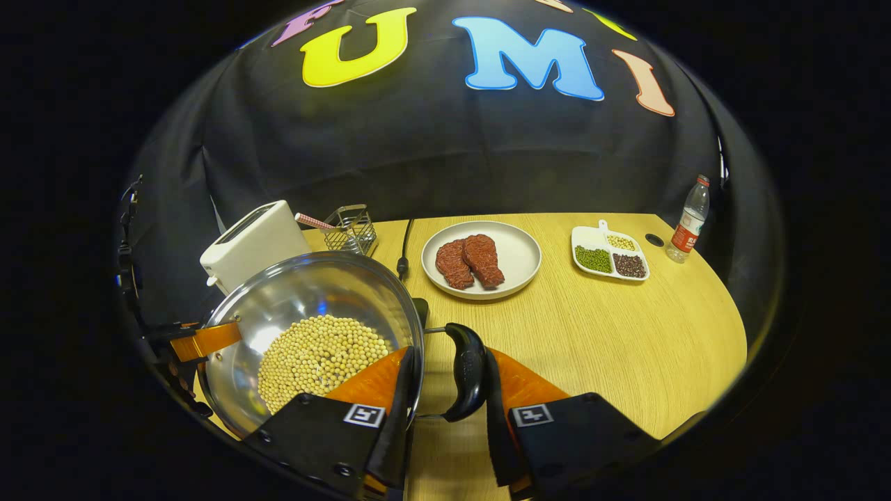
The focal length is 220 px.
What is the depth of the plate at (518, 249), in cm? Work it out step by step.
Actual size: about 20.3 cm
Edges: (422, 260), (541, 260)
Size in pixels = 541 - 422 = 119 px
Distance = focal length * actual size / size in pixels = 220 * 20.3 / 119 = 37.5 cm
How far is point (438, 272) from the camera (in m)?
0.367
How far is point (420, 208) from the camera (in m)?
0.557
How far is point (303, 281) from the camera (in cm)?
22.8
